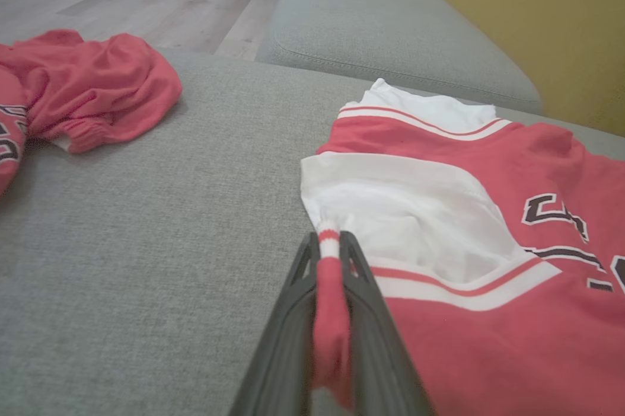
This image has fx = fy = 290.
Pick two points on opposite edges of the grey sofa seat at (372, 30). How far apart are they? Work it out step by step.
Real size ~ 50.4 cm
Edge pixels: (275, 12), (506, 56)
Apparent size = sqrt((506 - 275)**2 + (56 - 12)**2) = 235 px
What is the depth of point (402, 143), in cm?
22.3
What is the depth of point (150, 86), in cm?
20.5
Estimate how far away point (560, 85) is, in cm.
57.0
